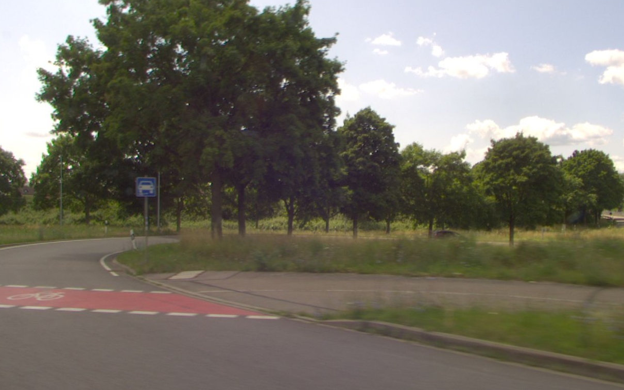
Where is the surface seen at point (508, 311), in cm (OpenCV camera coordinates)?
(282, 161, 726)

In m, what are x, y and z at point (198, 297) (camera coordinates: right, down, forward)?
(-2.53, 2.18, 11.13)

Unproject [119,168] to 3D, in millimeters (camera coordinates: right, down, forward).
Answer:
(-18303, -2391, 47577)

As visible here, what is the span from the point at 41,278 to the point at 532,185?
56907mm

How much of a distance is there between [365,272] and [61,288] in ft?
24.4

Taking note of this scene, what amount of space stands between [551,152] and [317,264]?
5677 centimetres

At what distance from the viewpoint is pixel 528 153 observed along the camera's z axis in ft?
189

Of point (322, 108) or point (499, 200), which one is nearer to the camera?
point (322, 108)

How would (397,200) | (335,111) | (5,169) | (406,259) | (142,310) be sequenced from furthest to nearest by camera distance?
1. (5,169)
2. (397,200)
3. (335,111)
4. (406,259)
5. (142,310)

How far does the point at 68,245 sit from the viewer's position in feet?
92.6

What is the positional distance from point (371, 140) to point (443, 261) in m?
39.7

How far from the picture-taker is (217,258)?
58.3 ft

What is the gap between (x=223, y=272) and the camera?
1514cm

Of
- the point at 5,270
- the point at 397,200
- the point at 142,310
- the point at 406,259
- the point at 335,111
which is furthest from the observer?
the point at 397,200

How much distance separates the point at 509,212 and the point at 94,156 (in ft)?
158

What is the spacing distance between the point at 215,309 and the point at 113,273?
751 centimetres

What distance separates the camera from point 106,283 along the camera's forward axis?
1306cm

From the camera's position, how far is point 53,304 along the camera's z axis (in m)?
9.40

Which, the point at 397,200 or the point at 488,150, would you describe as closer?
the point at 397,200

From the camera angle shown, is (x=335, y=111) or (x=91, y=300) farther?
(x=335, y=111)

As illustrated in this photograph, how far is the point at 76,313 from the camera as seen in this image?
844cm

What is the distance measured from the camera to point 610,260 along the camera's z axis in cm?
1187

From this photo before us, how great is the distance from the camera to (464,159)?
57937 millimetres
